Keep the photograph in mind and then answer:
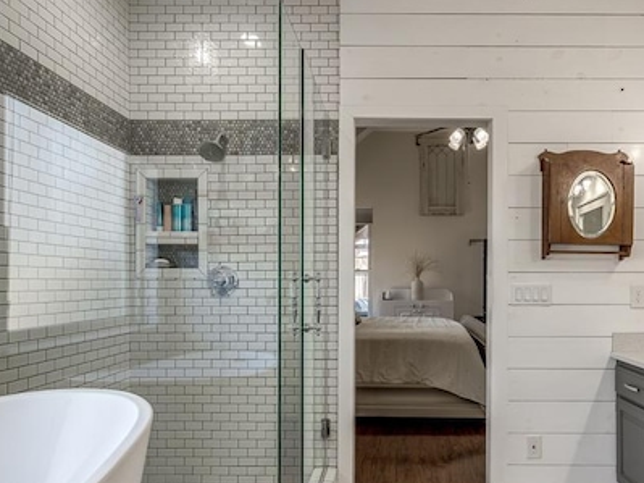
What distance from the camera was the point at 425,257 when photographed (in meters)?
7.06

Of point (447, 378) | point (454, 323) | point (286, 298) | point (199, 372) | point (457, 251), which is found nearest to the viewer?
point (286, 298)

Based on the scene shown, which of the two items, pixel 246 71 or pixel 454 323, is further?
pixel 454 323

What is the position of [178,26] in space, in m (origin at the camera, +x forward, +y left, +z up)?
(2.74, 0.72, 1.11)

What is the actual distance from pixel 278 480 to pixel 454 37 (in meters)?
2.42

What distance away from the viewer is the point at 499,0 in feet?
8.61

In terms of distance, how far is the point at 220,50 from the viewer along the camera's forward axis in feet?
8.75

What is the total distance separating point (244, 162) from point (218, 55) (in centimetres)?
59

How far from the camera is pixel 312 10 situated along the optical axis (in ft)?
9.28

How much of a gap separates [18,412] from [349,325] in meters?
1.49

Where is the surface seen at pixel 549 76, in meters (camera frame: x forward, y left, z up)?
(2.54, -1.27, 0.91)

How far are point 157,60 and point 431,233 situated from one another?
5.17 metres

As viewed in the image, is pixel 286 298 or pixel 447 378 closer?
pixel 286 298

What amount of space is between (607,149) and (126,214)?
254 centimetres

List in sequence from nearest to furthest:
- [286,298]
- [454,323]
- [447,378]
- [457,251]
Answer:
[286,298] < [447,378] < [454,323] < [457,251]

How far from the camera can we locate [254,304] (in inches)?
95.7

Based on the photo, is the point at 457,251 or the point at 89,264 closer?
the point at 89,264

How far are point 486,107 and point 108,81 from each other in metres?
1.97

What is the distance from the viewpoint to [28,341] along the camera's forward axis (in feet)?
7.03

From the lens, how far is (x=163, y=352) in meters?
2.50

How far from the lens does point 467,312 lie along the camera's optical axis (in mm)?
6850

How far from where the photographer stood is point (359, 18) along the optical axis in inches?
108

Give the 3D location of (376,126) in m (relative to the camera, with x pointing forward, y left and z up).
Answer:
(2.91, -0.35, 0.68)
